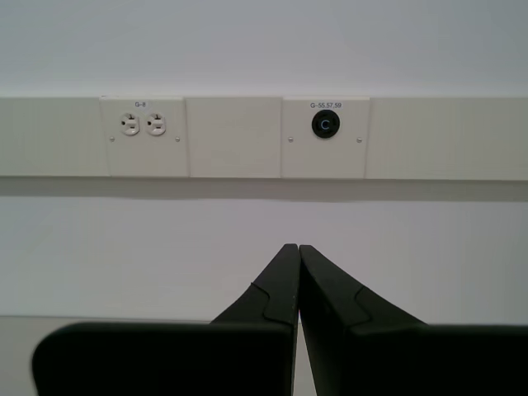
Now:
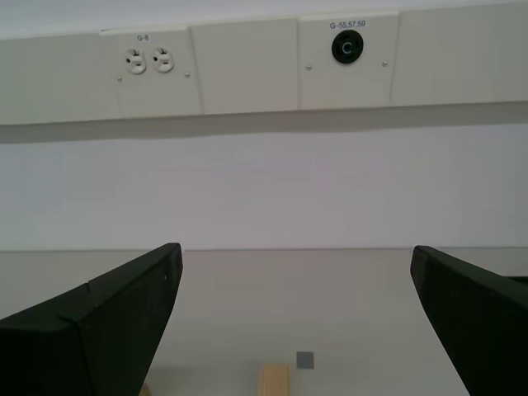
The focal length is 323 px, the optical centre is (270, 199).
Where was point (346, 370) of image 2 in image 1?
out of view
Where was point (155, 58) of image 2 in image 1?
[149, 123]
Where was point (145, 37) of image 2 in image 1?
[143, 104]
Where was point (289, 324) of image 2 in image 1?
out of view
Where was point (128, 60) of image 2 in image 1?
[123, 123]
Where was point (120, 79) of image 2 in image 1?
[112, 139]
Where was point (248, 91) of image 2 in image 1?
[234, 157]
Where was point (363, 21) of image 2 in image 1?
[339, 103]
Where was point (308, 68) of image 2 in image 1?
[290, 140]
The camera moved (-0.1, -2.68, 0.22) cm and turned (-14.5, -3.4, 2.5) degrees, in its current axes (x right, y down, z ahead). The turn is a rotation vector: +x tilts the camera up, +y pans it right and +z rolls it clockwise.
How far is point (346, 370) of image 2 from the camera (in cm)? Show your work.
Match in image 1: out of view, so can't triangulate
Estimated depth ≈ 43.6 cm
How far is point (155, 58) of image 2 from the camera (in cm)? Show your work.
Match in image 1: (149, 123)
Lens distortion: small
Corrected for the turn = (149, 123) rotated by (14.5, 3.4, -2.5) degrees = (155, 38)
Disparity in y = 38 − 58 = -20 px
Pixels from centre = 38 − 199 = -161 px
Depth = (focal length × move down − pixels from centre × move ahead) / disparity = (323 × (-2.68) − (-161) × 0.22) / (-20) = (-865.64 − (-35.42)) / (-20) = -830.22 / (-20) = 41.5 cm
